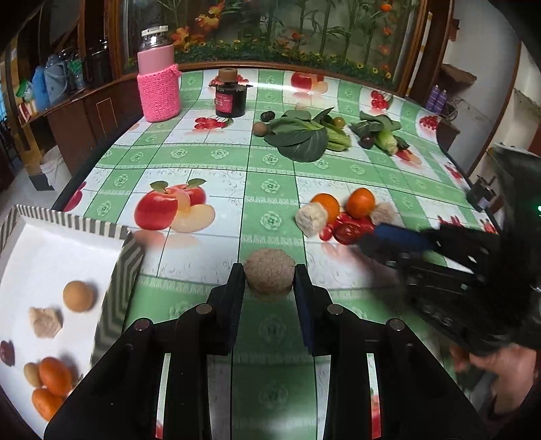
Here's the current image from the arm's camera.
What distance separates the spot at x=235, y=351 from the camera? about 12.4 cm
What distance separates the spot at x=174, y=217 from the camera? about 19.1 cm
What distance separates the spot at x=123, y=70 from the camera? about 76.3 cm
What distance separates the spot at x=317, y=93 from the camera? about 42.4 cm
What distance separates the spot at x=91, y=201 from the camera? about 19.0 cm
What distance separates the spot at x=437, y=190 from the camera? about 28.9 cm
